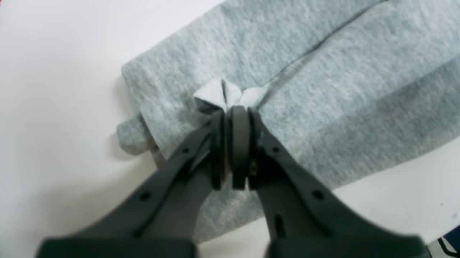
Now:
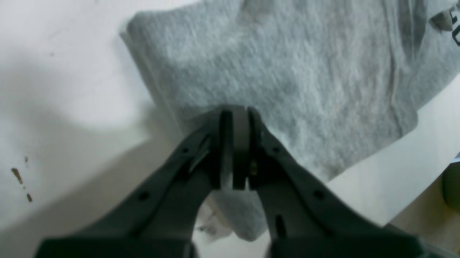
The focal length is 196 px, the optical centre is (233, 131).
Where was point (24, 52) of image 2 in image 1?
out of view
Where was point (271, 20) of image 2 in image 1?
out of view
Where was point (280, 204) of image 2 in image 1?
on the gripper
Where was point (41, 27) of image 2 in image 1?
out of view
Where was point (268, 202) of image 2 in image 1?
on the gripper
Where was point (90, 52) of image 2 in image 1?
out of view
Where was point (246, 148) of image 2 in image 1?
on the gripper
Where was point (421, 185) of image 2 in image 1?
out of view
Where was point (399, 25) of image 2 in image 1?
out of view
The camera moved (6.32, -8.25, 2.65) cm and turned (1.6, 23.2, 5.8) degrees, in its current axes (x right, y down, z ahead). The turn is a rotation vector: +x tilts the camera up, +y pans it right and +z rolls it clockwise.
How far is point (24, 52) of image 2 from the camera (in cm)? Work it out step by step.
Match in image 1: out of view, so can't triangulate
Estimated depth ≈ 11.3 cm
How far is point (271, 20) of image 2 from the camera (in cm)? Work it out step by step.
Match in image 1: out of view, so can't triangulate
Estimated depth ≈ 12.8 cm
